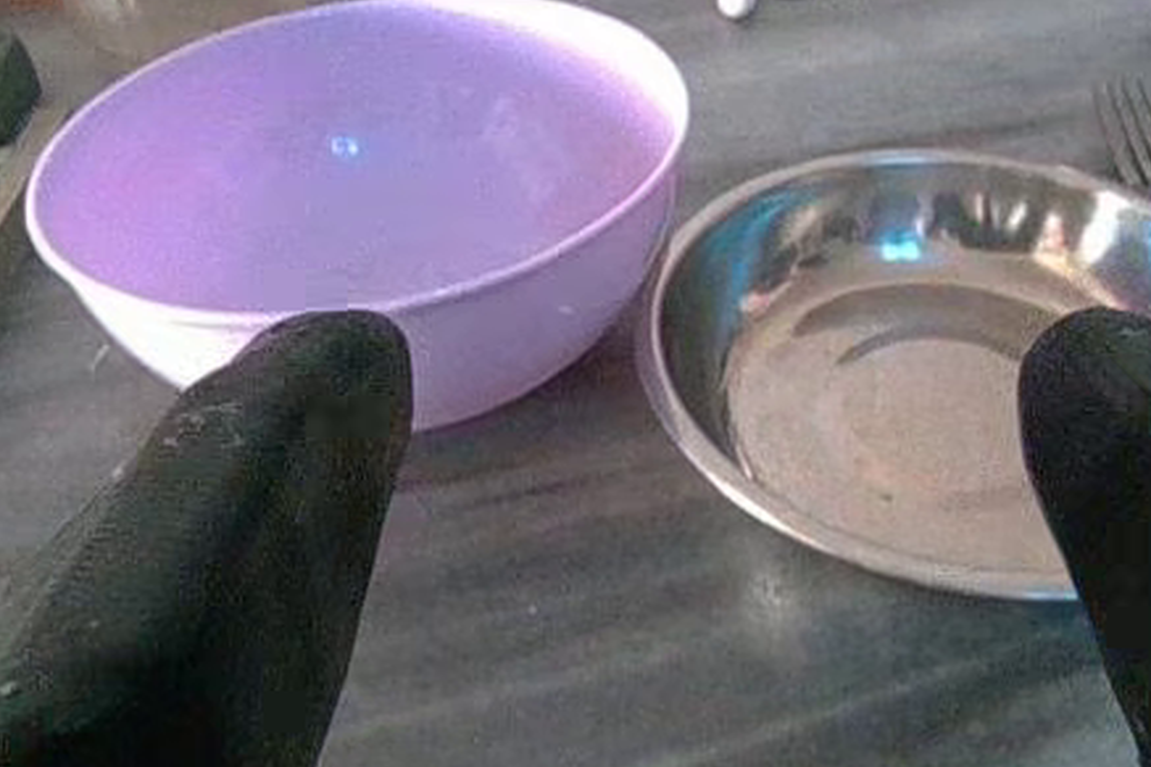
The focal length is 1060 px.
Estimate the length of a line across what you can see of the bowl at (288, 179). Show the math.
True span ≈ 13.5 cm
Edge pixels: (56, 139), (658, 244)
Span in the image = √((658 − 56)² + (244 − 139)²) = 611 px
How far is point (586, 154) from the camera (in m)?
0.261
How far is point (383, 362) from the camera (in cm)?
9.5
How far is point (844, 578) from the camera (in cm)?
20.3
